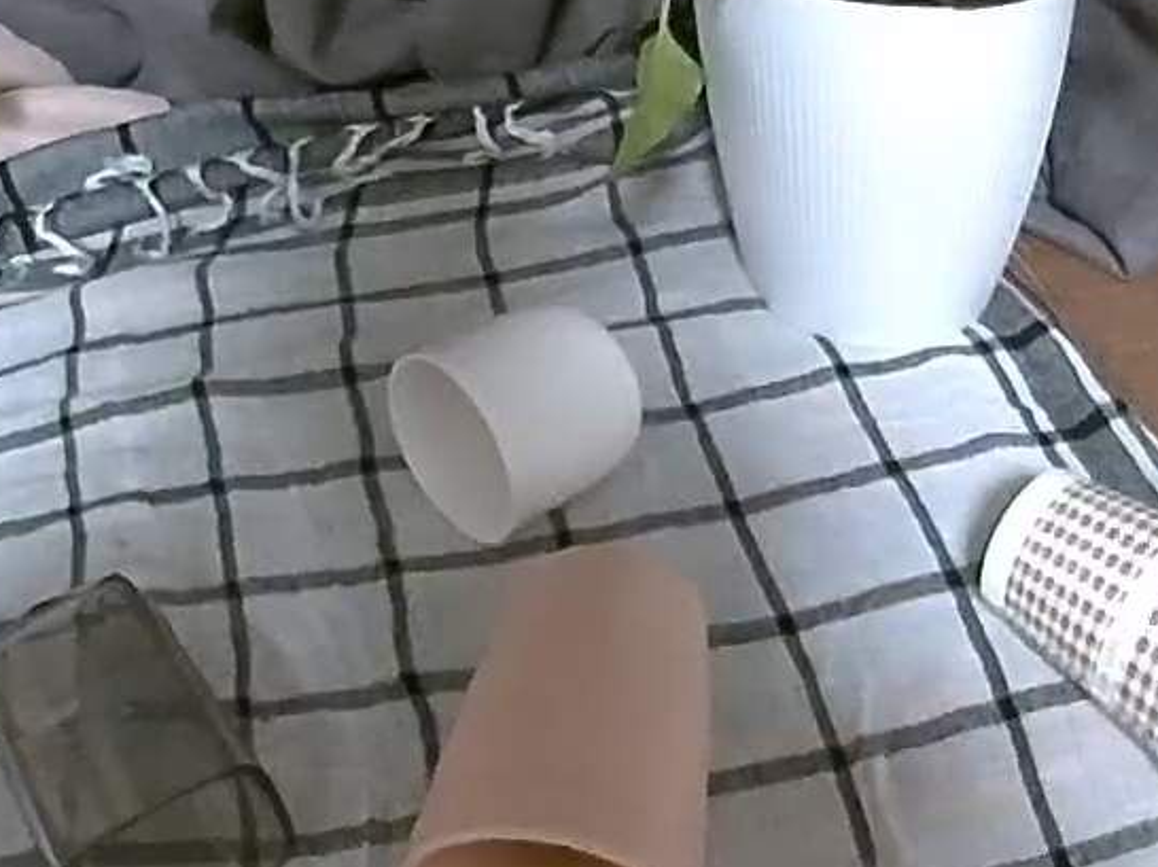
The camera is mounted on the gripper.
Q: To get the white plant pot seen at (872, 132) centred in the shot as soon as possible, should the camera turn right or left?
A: right
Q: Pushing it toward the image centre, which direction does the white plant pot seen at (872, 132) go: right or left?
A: left
